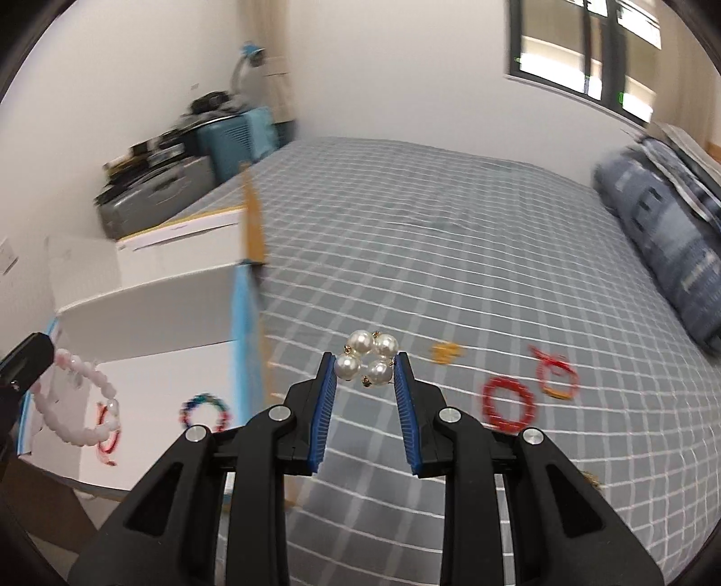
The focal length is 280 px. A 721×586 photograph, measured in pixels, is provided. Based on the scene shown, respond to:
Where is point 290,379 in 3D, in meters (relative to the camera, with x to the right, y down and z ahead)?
(-0.090, 0.100, 0.306)

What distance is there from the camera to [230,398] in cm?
27.9

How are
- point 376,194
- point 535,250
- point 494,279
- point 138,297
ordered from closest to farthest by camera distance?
point 138,297 → point 494,279 → point 535,250 → point 376,194

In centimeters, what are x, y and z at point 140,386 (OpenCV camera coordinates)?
(-31.3, 12.7, 27.1)

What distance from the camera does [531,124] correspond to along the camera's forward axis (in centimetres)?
82.4

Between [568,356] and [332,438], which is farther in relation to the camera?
[568,356]

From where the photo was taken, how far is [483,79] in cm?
78.4

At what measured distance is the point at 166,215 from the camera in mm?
729

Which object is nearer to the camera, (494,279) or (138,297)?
(138,297)

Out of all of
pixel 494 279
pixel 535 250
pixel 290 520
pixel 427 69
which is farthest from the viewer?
pixel 427 69

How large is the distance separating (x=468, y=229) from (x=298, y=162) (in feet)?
2.342

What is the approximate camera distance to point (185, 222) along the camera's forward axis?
443 millimetres

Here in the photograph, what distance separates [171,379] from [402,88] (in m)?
1.229

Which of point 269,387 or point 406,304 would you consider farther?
point 406,304

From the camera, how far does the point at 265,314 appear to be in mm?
383

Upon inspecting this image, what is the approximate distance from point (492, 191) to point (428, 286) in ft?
1.887

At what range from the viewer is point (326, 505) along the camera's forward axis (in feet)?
0.654

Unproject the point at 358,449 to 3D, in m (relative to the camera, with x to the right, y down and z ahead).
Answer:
(-0.010, 0.155, 0.247)

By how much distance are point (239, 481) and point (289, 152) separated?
4.033 feet

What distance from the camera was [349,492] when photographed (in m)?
0.211

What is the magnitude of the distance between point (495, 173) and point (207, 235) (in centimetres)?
95.1

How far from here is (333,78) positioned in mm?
966

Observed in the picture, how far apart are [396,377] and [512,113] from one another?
3.905ft
